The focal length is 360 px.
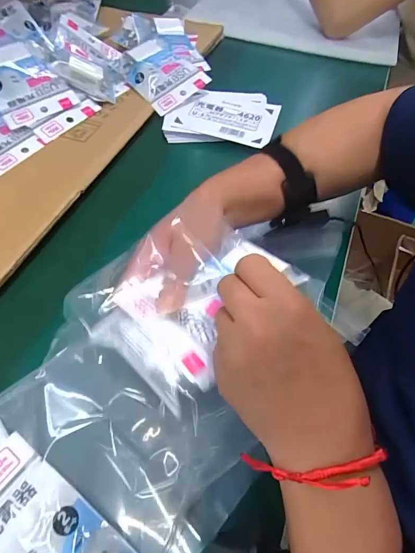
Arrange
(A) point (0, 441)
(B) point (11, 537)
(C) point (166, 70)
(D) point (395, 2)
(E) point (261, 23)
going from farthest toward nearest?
(E) point (261, 23)
(D) point (395, 2)
(C) point (166, 70)
(A) point (0, 441)
(B) point (11, 537)

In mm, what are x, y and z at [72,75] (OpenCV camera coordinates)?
(-187, -279, 503)

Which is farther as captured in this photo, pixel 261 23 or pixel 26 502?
pixel 261 23

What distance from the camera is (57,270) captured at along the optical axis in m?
0.401

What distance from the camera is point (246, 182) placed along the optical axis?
329mm

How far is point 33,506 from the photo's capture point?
0.771ft

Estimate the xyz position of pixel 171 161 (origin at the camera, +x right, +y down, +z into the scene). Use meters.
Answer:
(-0.051, -0.162, 0.505)

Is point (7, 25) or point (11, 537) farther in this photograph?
point (7, 25)

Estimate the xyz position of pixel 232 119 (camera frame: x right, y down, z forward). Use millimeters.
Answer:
(37, -229, 525)

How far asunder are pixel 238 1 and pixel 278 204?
0.736m

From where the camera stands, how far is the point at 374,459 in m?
0.183

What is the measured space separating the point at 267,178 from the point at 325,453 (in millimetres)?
233

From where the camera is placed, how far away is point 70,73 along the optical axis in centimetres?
50.2

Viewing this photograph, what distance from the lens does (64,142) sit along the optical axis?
1.570 ft

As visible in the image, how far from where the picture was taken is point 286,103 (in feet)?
2.247

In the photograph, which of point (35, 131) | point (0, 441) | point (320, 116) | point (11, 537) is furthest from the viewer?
point (35, 131)

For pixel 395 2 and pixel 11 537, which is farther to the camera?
pixel 395 2

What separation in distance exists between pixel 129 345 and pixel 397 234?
2.857ft

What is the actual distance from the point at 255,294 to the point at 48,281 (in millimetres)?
275

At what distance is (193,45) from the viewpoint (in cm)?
61.9

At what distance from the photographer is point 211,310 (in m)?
0.276

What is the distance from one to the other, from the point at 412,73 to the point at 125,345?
0.888 metres

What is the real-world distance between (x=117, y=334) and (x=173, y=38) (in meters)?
0.554
